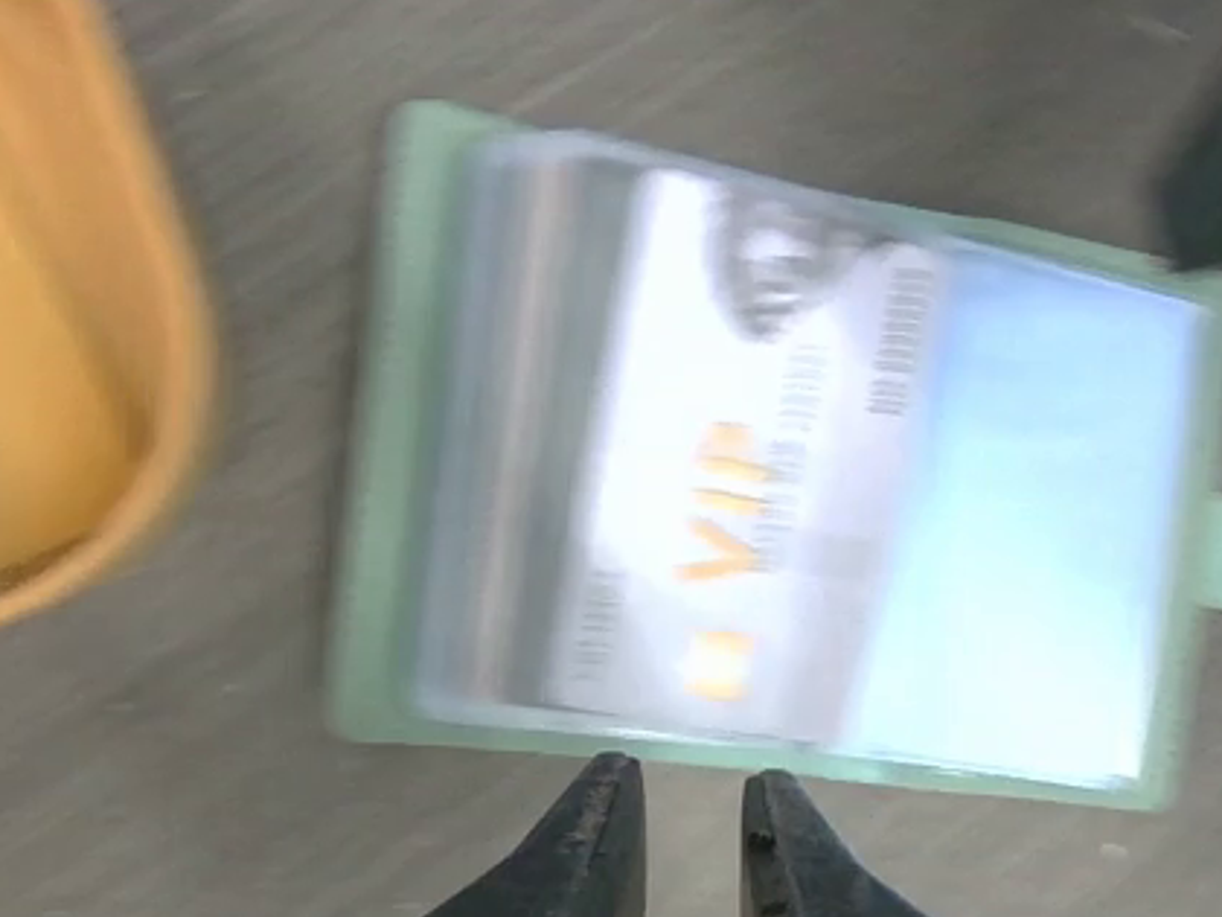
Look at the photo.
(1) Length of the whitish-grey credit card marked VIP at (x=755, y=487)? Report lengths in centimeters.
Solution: 8.7 centimeters
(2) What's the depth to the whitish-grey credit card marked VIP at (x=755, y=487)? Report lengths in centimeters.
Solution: 20.5 centimeters
